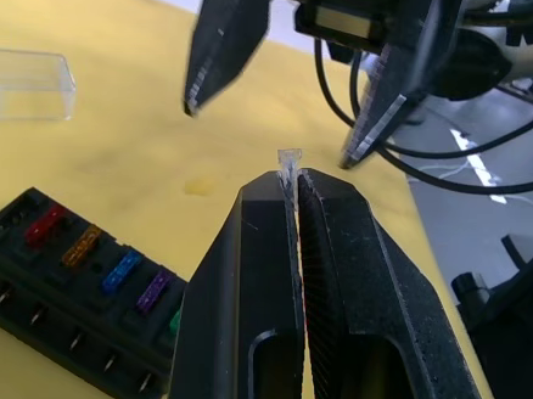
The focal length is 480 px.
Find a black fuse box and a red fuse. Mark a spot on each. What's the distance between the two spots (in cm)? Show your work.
Black fuse box: pixel (74, 292), depth: about 17.3 cm
Red fuse: pixel (39, 229), depth: about 18.5 cm
Gap across the image: about 2.7 cm
Depth gap = 18.5 - 17.3 = 1.2 cm
Total distance = sqrt(gap across the image^2 + depth gap^2) = sqrt(2.7^2 + 1.2^2) = 3.0 cm
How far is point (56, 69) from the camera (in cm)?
30.6
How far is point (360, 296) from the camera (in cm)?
6.2
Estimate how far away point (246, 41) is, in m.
0.157
